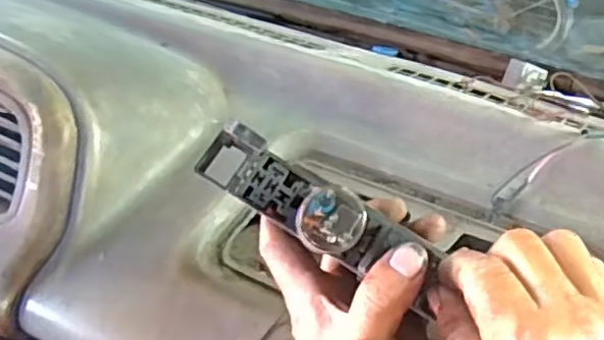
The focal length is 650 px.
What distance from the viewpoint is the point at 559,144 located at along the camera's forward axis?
46.8 cm

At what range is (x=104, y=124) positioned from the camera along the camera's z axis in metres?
0.510

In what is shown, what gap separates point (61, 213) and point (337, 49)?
0.871 feet

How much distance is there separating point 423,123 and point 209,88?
0.640 feet

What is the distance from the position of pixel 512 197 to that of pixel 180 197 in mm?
254

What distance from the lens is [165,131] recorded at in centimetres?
55.2

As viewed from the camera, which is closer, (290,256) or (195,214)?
(290,256)

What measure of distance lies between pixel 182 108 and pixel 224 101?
0.149 feet

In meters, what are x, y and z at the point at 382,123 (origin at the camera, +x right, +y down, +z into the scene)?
(0.070, -0.040, 0.550)

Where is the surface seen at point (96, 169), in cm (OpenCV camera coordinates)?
(-14.2, -0.4, 51.2)

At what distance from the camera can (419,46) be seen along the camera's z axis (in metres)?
0.651

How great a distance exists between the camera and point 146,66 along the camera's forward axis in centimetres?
57.3

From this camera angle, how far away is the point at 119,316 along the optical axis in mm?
475

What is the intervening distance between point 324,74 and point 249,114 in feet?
0.253

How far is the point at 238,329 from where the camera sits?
1.467 ft

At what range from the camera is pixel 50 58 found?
0.532m

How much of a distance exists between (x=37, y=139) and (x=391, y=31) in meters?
0.333

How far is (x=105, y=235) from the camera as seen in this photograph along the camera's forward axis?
516mm

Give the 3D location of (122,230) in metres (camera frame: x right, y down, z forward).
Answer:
(-0.124, 0.041, 0.521)

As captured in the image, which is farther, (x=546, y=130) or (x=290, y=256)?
(x=546, y=130)
